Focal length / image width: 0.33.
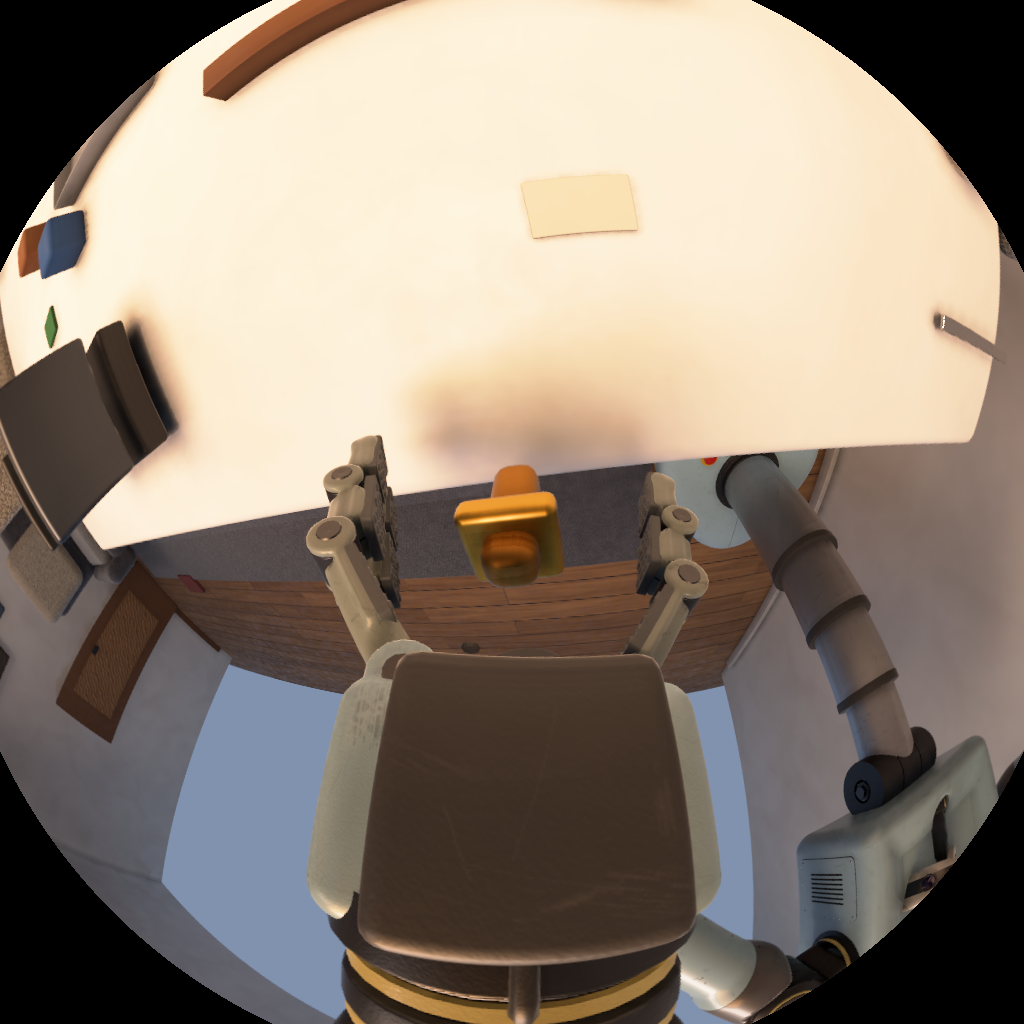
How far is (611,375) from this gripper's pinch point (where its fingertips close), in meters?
0.08

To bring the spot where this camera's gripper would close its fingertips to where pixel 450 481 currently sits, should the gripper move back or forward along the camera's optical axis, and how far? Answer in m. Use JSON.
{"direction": "forward", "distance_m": 0.069}

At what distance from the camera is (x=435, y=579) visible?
4.767 ft

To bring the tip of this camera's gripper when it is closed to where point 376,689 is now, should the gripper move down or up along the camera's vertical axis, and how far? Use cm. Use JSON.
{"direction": "down", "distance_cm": 4.3}

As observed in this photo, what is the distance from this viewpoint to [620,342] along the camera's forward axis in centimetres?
15.1

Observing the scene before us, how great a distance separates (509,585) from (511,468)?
0.177ft

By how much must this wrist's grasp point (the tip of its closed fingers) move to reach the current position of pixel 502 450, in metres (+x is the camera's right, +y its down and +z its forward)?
(-0.008, -0.024, 0.051)

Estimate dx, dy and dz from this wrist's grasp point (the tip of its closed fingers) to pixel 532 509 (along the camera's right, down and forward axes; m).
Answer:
(0.004, 0.011, -0.035)

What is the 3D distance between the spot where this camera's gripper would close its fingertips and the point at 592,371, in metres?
0.07

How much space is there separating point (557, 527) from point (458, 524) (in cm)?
3.4

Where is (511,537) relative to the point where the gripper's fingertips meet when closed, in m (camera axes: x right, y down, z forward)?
(-0.002, 0.021, -0.033)

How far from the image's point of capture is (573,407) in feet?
0.58

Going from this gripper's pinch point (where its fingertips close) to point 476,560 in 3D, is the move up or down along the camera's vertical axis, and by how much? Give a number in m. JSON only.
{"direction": "down", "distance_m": 0.030}

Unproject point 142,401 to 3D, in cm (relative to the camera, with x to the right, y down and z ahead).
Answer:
(-29.4, -8.8, 14.4)

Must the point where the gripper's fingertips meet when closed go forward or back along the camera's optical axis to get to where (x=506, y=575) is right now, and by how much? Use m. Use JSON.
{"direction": "back", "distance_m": 0.034}

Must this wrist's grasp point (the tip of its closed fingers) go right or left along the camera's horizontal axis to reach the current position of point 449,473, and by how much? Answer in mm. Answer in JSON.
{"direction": "left", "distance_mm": 41}

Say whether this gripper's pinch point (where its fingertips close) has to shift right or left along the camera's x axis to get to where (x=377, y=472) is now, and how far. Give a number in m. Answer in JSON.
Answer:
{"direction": "left", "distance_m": 0.050}

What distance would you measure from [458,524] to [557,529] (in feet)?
0.11

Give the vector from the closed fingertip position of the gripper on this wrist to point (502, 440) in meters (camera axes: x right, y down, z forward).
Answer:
(-0.008, -0.029, 0.047)

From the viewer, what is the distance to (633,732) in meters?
0.03
